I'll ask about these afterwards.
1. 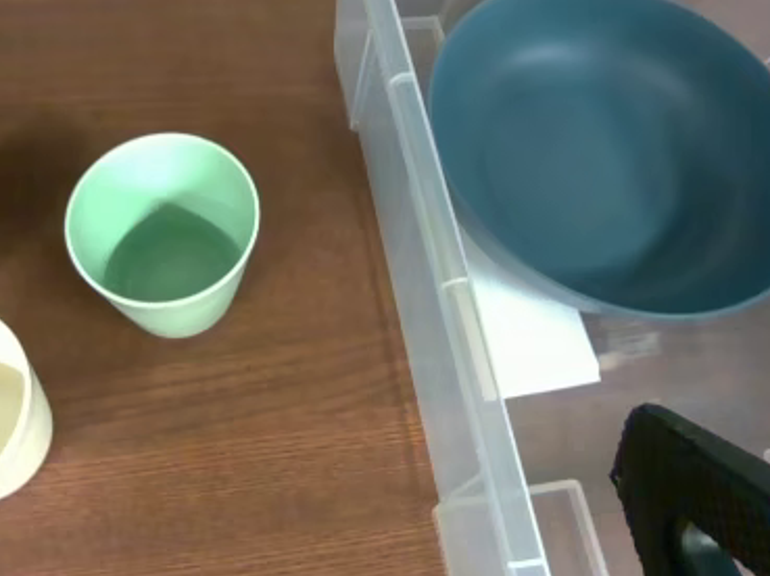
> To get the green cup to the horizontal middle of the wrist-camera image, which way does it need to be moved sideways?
right
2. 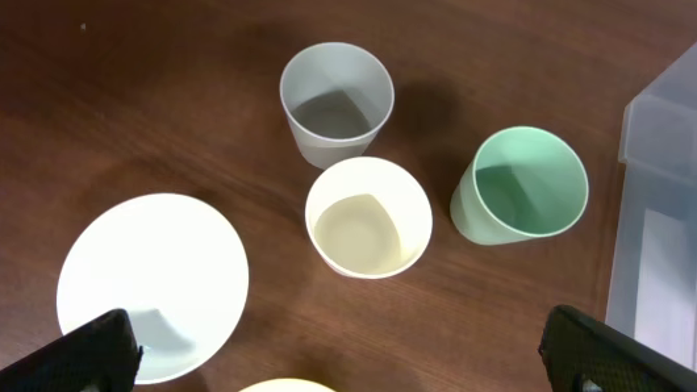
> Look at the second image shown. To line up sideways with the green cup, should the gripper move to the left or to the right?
right
